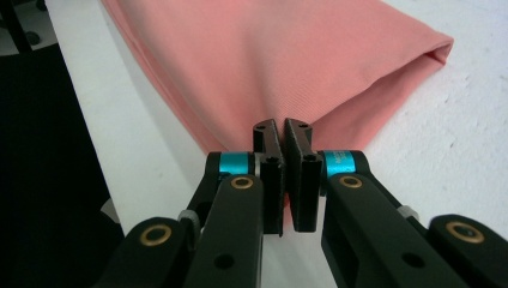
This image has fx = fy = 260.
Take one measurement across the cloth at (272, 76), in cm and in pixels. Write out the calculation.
Real size ~ 19.4 cm
Endpoints: (147, 76), (427, 76)
Apparent size = 427 - 147 = 280 px
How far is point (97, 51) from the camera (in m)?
0.223
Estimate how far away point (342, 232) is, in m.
0.067
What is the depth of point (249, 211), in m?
0.061
